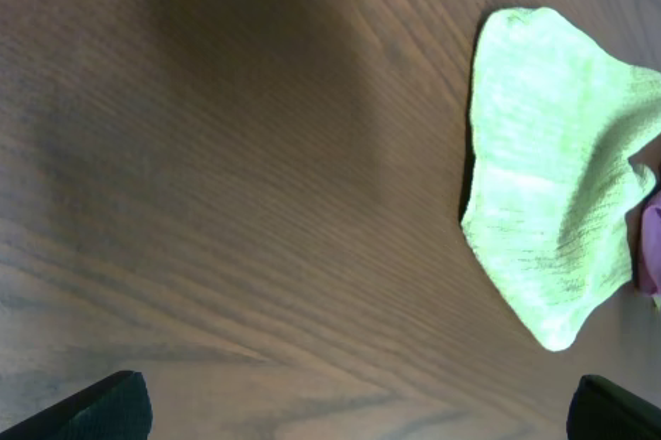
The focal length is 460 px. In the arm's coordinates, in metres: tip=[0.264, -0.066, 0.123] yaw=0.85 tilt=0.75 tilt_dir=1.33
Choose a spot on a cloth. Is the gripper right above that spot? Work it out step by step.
Cloth: at (572, 108)
Spot straight below the gripper: (152, 278)
Offset right in the image ≈ 0.337 m
Offset up in the image ≈ 0.103 m
Image right, in the arm's axes = (cos(yaw), sin(yaw)) = (cos(0.85), sin(0.85)) = (0.660, 0.751)
Image up, in the arm's axes = (-sin(yaw), cos(yaw)) = (-0.751, 0.660)
Move = offset right * image right + offset up * image up = 0.337 * (0.660, 0.751) + 0.103 * (-0.751, 0.660) = (0.145, 0.321) m
Goal = tip + move = (0.264, -0.066) + (0.145, 0.321) = (0.409, 0.255) m
Length of the move = sqrt(0.145^2 + 0.321^2) = 0.352 m
Lined up (within 0.02 m)? 0.352 >= 0.02, so no
